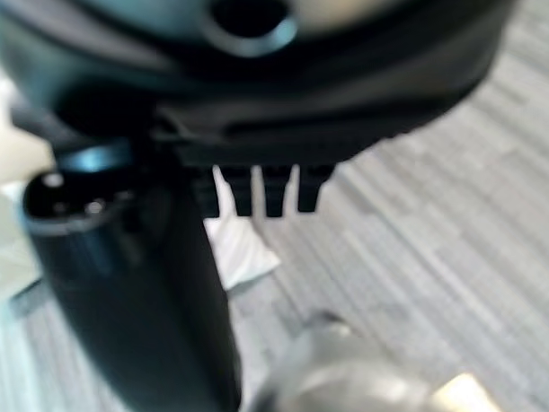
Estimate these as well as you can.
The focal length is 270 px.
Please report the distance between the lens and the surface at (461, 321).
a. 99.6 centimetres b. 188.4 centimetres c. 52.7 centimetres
c. 52.7 centimetres
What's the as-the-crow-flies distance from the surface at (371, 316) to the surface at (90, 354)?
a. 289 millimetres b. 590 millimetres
b. 590 millimetres
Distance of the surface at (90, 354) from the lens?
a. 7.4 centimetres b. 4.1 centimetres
a. 7.4 centimetres
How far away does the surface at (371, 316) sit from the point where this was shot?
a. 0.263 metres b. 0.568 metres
b. 0.568 metres
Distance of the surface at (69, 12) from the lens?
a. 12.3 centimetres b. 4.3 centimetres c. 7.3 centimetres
b. 4.3 centimetres
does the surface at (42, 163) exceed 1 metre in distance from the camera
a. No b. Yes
a. No
